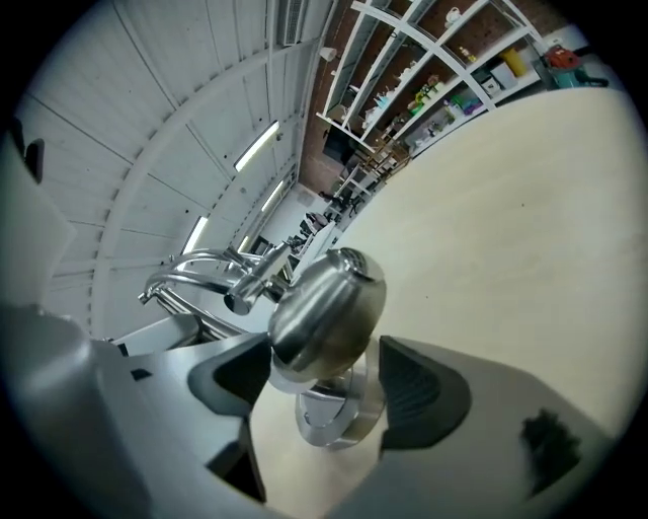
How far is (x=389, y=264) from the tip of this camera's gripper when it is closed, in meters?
0.176

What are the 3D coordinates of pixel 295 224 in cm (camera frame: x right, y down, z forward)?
(-108.9, -125.8, 496.8)

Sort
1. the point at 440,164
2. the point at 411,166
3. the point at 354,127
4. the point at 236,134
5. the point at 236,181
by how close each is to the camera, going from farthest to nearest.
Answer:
the point at 236,181
the point at 354,127
the point at 236,134
the point at 411,166
the point at 440,164

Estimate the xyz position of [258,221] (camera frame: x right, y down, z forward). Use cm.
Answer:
(-232.2, -136.3, 477.6)

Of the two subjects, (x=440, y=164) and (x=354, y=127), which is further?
(x=354, y=127)

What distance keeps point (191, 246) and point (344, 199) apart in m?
3.890

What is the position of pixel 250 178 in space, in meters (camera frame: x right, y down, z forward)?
(-2.035, -2.197, 3.476)

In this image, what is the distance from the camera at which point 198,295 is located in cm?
370.3

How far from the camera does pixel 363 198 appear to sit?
13.842 ft

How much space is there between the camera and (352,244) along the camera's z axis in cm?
45.8

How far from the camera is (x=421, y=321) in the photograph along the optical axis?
129 millimetres

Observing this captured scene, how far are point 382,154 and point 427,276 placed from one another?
340.4cm

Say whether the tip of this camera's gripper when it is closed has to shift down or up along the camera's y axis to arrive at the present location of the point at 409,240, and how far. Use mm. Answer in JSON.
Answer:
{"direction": "up", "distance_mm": 86}

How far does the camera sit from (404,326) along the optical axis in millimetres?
144

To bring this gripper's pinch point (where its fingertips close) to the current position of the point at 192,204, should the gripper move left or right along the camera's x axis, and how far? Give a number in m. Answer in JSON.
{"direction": "left", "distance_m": 2.404}

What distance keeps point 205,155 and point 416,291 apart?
3.052 metres

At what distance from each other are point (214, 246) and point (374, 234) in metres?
4.710

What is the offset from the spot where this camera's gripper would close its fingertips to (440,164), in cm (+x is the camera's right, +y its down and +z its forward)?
(23.1, -24.5, 12.1)

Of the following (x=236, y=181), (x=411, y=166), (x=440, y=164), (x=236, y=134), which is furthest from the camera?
(x=236, y=181)

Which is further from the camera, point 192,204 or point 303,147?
point 303,147

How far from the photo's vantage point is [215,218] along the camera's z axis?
301.4 cm

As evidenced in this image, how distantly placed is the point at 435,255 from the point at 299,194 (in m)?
5.672

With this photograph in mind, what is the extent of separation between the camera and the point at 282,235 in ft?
15.956

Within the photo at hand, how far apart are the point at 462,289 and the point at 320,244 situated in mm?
1001

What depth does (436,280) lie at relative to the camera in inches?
5.45

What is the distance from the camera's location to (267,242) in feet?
16.072

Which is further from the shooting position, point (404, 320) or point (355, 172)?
point (355, 172)
